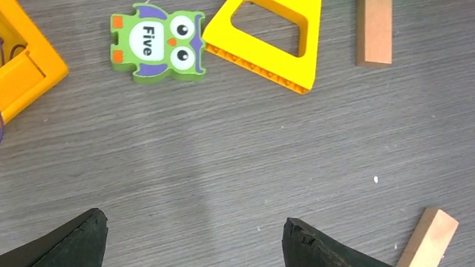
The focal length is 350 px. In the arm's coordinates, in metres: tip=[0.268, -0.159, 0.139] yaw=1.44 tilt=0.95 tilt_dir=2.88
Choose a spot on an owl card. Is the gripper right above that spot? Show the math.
Owl card: at (158, 47)
Going straight down, the gripper lands at: (167, 214)
Offset right in the picture ≈ -0.009 m
Offset up in the picture ≈ 0.122 m
Picture right, in the arm's axes = (cos(yaw), sin(yaw)) = (cos(1.44), sin(1.44)) = (0.130, 0.991)
Picture up, in the arm's axes = (-sin(yaw), cos(yaw)) = (-0.991, 0.130)
Move = offset right × picture right + offset up × picture up = -0.009 × (0.130, 0.991) + 0.122 × (-0.991, 0.130) = (-0.122, 0.007) m
New position = tip + move = (0.268, -0.159) + (-0.122, 0.007) = (0.146, -0.152) m
Length of the move = √((-0.122)² + 0.007²) = 0.122 m
Lined up (within 0.02 m)? 0.122 ≥ 0.02, so no
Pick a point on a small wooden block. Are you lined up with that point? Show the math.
Small wooden block: at (431, 237)
Going straight down, the gripper lands at: (167, 214)
Offset right in the picture ≈ 0.224 m
Offset up in the picture ≈ -0.022 m
Picture right, in the arm's axes = (cos(yaw), sin(yaw)) = (cos(1.44), sin(1.44)) = (0.130, 0.991)
Picture up, in the arm's axes = (-sin(yaw), cos(yaw)) = (-0.991, 0.130)
Move = offset right × picture right + offset up × picture up = 0.224 × (0.130, 0.991) + (-0.022) × (-0.991, 0.130) = (0.051, 0.219) m
New position = tip + move = (0.268, -0.159) + (0.051, 0.219) = (0.319, 0.060) m
Length of the move = √(0.051² + 0.219²) = 0.225 m
Lined up (within 0.02 m)? 0.225 ≥ 0.02, so no
